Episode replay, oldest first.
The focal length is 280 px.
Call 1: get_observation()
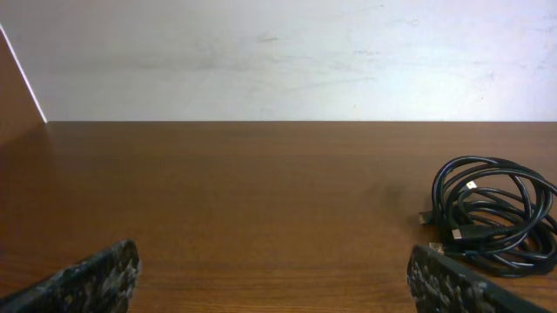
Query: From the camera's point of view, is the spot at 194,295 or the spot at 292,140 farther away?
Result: The spot at 292,140 is further.
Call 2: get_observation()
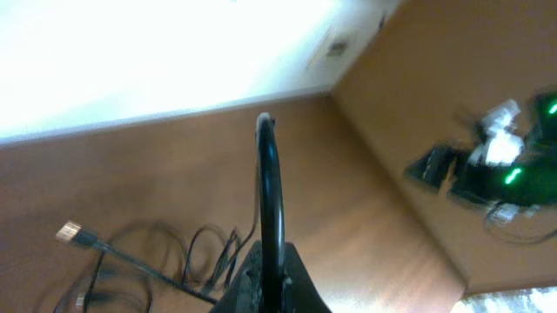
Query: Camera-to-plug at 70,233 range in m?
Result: 0.482 m or so.
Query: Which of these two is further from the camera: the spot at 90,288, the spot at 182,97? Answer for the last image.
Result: The spot at 182,97 lies farther out.
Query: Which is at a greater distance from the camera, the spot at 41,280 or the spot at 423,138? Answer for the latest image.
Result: That's the spot at 423,138.
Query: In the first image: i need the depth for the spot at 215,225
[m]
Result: Maybe 0.353 m.
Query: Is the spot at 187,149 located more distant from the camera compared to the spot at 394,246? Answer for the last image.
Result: no
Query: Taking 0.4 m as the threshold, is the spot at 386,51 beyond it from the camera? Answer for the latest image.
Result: yes
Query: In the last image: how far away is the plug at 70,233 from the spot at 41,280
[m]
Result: It comes to 0.077 m.
